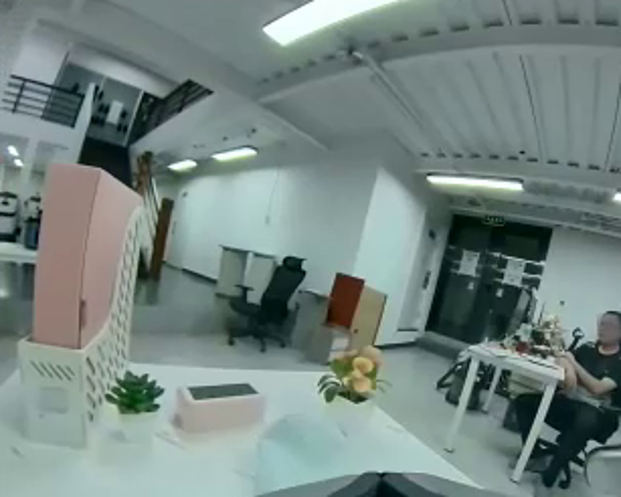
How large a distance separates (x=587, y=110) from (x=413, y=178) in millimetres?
2425

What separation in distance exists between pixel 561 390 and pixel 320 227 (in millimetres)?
3170

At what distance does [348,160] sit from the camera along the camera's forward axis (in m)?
3.962

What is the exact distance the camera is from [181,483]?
27.9 centimetres

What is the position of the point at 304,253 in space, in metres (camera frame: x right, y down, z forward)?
(-0.080, 0.061, 3.996)

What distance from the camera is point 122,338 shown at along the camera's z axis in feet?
1.618

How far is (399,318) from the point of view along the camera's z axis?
432.7 centimetres

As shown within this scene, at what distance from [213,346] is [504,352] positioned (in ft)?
8.740

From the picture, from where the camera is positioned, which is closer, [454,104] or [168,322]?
[454,104]

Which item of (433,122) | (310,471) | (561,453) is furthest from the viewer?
(433,122)

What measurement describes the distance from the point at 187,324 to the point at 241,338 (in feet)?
2.117

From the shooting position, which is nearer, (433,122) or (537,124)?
(537,124)

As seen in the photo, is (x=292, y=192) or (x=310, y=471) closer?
(x=310, y=471)

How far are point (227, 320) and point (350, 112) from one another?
2.849m

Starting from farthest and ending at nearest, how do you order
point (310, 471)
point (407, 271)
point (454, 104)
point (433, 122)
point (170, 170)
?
point (170, 170) > point (407, 271) > point (433, 122) > point (454, 104) > point (310, 471)

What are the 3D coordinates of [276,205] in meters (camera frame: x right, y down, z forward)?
(-0.494, -0.625, 4.538)

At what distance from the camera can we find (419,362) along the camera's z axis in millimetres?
3826

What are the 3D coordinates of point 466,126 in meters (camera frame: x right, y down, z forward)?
(1.618, -1.416, 3.071)

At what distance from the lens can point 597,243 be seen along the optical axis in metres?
3.320

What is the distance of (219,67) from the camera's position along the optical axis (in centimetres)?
317.7

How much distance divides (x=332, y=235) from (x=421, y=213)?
155.7 cm

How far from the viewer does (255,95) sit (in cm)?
348.8

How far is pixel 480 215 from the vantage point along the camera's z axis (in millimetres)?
4586
